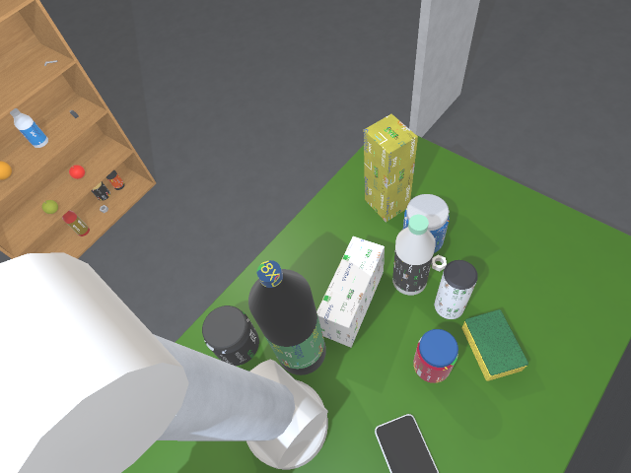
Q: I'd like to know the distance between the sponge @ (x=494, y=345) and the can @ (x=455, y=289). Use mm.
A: Approximately 127 mm
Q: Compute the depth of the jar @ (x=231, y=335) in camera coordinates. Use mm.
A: Approximately 750 mm
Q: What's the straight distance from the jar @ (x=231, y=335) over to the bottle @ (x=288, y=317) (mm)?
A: Approximately 193 mm
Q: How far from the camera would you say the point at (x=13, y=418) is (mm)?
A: Approximately 220 mm
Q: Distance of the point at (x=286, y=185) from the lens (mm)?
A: Approximately 2201 mm
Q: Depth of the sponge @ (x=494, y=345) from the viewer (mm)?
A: Approximately 753 mm
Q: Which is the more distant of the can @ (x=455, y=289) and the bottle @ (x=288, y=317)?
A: The can
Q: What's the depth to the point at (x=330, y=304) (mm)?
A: Approximately 757 mm
